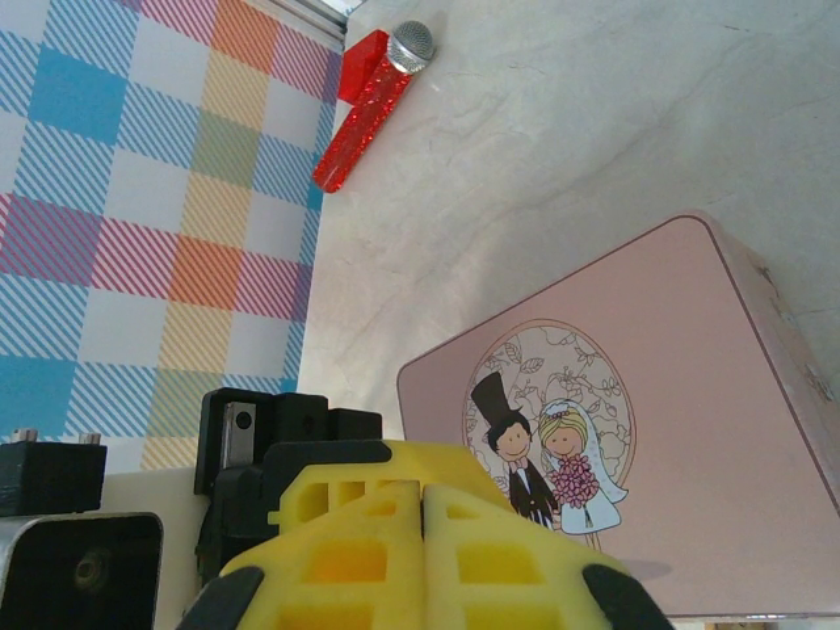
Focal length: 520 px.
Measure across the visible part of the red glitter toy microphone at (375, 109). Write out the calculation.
Actual size ≈ 22.9 cm
Edge pixels: (329, 191), (423, 25)
Size in pixels = √((423 − 329)² + (191 − 25)²) = 191 px
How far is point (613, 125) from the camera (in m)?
0.386
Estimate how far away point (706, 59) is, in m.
0.339
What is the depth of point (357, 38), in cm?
72.6
